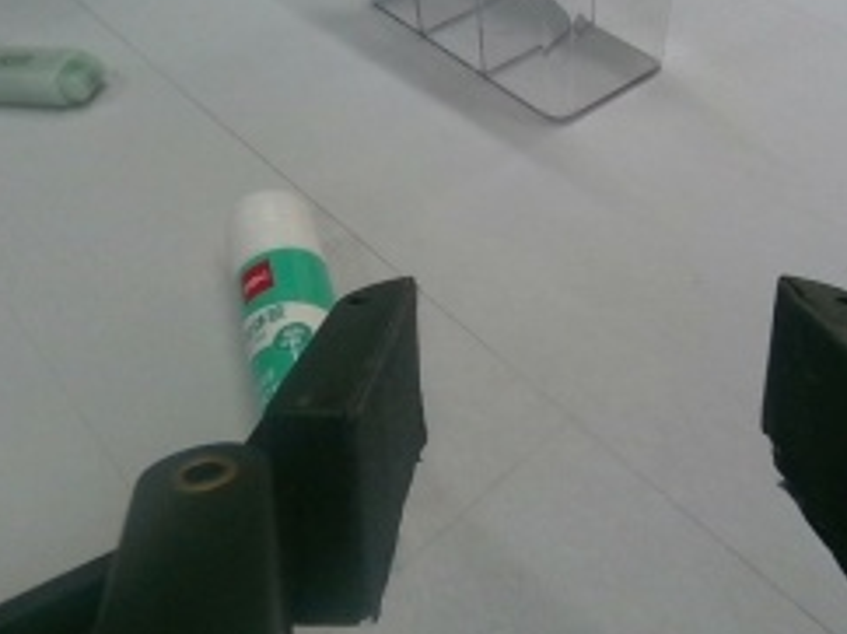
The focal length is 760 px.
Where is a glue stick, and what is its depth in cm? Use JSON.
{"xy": [285, 281], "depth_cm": 19.7}
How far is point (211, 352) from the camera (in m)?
0.215
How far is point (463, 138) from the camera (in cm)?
27.4
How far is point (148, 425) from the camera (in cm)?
19.9
